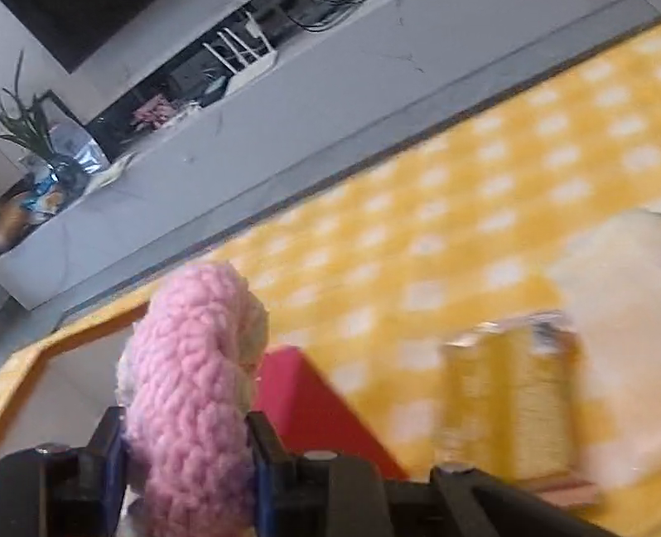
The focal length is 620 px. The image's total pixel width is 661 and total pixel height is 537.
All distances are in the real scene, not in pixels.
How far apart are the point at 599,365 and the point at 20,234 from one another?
2.541 m

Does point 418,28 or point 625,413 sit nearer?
point 625,413

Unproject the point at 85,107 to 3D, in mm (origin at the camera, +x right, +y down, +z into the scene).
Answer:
(-928, -636, 2196)

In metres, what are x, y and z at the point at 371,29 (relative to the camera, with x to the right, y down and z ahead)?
(0.138, -0.669, 1.656)

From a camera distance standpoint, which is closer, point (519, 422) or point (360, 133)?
point (519, 422)

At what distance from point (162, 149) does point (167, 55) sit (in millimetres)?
356

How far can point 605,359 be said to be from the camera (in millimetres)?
307

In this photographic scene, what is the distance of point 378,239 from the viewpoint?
557 millimetres

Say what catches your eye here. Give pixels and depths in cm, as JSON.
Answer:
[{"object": "yellow packet", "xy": [513, 399], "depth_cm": 30.6}, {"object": "white pouch", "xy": [654, 315], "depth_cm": 29.7}]

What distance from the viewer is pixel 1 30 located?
78.24 inches

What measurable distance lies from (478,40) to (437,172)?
1.222 meters

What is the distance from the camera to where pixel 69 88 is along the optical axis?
2.144m

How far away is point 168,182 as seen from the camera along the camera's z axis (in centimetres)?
208.5

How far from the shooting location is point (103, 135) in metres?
2.294

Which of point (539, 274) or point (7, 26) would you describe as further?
point (7, 26)

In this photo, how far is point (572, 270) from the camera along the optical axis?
35.7 cm

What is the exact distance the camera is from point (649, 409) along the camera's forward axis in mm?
273

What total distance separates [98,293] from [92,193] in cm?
38.6
